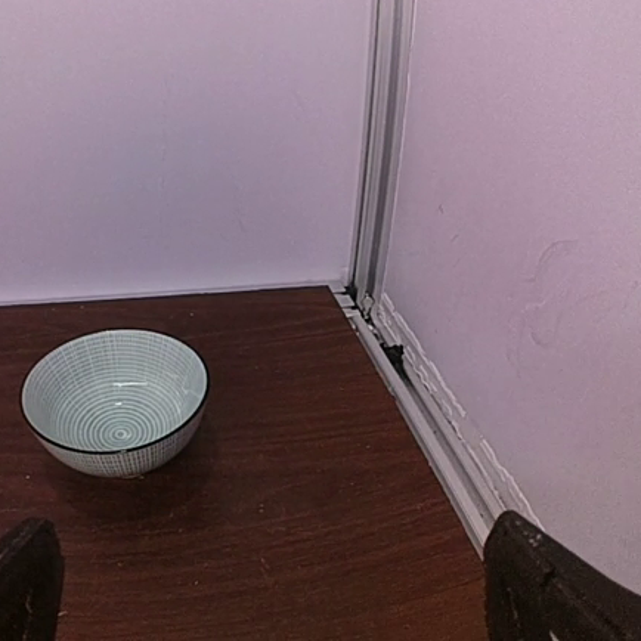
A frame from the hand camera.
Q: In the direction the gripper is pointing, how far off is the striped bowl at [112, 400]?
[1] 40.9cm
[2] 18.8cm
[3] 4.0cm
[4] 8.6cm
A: 2
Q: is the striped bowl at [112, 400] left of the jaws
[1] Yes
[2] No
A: 1
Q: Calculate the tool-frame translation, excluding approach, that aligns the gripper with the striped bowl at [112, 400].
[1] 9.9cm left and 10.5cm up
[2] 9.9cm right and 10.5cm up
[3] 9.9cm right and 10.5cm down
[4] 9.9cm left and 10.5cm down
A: 4
